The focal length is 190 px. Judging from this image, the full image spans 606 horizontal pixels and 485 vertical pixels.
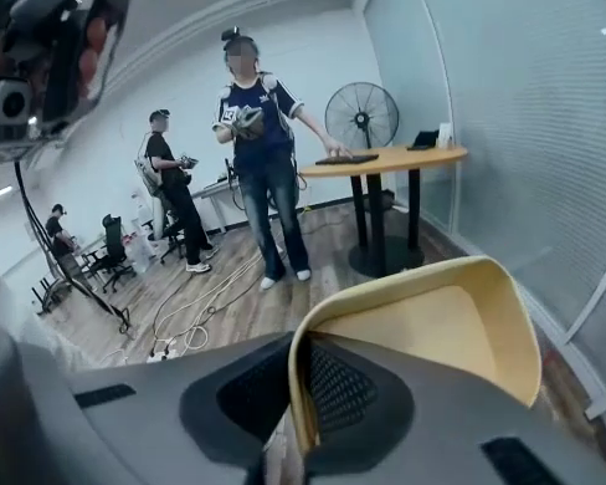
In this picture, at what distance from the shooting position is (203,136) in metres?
2.081

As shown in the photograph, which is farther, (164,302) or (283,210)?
(164,302)

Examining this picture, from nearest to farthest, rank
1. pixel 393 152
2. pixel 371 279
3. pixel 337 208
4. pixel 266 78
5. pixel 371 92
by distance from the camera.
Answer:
pixel 266 78 → pixel 393 152 → pixel 371 279 → pixel 371 92 → pixel 337 208

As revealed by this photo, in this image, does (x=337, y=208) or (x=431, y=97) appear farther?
(x=337, y=208)

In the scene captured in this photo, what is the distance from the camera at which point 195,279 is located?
66.14 inches

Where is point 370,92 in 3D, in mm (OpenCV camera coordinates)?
(708, -1589, 1605)

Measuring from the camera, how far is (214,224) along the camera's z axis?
8.687 ft

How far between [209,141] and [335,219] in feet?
6.236

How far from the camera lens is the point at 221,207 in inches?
99.71

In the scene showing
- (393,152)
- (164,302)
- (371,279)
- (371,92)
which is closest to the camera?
(393,152)

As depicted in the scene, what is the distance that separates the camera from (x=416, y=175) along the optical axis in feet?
3.328

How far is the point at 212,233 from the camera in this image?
270.9 cm

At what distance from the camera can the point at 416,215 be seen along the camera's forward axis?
3.716ft

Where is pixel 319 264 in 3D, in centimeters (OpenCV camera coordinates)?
(12.8, 16.6, 141.3)

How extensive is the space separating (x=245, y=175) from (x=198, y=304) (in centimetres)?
103.6

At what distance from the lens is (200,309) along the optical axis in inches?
49.88

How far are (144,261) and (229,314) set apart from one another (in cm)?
228.2

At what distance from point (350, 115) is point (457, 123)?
1.153 metres

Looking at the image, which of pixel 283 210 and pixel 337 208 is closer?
pixel 283 210

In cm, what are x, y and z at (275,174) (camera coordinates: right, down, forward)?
(-16.1, -38.8, 103.4)

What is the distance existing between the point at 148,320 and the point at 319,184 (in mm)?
2357

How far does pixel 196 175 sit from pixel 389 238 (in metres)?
2.497

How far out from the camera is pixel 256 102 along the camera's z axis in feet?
2.728
